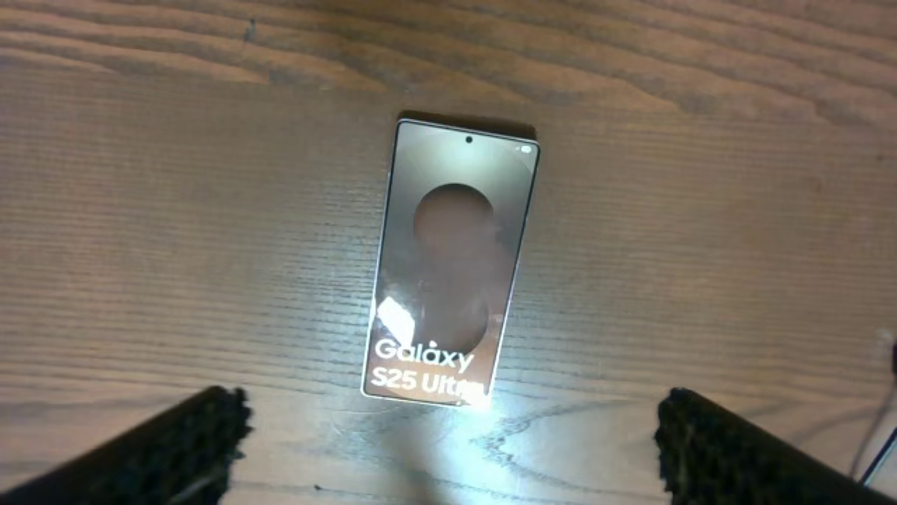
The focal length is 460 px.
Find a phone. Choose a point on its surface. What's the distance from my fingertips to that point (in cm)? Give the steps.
Where the fingertips would meet: at (448, 414), depth: about 9.5 cm
Phone: at (463, 174), depth: about 23.9 cm
Forward = object depth - fingertip depth = 23.9 - 9.5 = 14.4 cm
Right of the fingertips: about 0.6 cm
Down from the fingertips: about -7.5 cm
Total distance = sqrt(forward^2 + right^2 + down^2) = sqrt(14.4^2 + 0.6^2 + (-7.5)^2) = 16.2 cm
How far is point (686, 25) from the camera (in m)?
0.237
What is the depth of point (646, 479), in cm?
31.2
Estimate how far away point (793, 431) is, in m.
0.311
